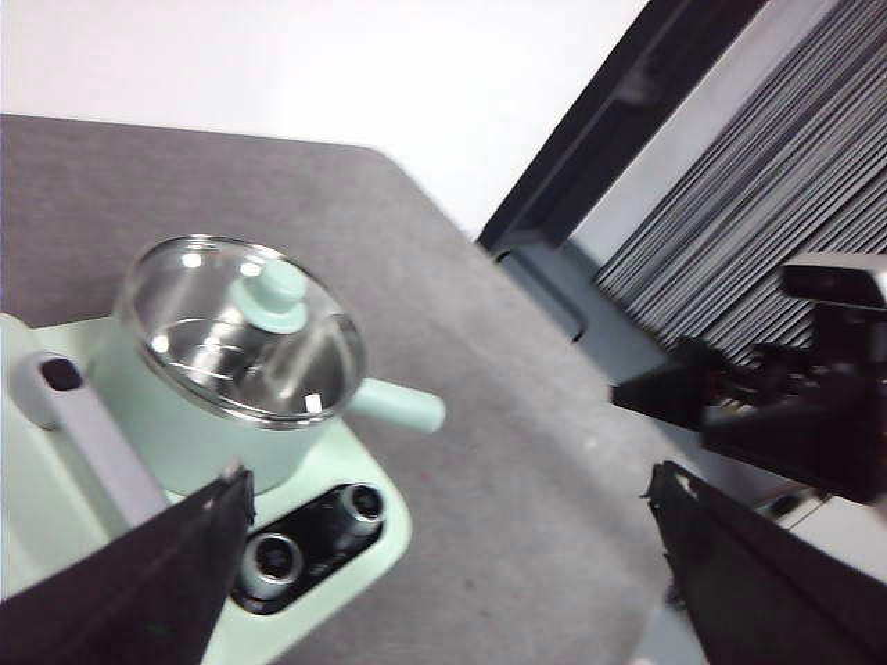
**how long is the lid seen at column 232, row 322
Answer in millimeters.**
154 mm.

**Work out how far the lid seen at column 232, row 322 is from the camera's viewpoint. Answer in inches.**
15.2 in.

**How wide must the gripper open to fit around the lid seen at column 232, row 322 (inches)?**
4.2 in.

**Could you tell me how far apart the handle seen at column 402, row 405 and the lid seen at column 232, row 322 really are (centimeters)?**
15.1 cm.

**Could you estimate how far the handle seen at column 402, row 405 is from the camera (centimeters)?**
48.4 cm.

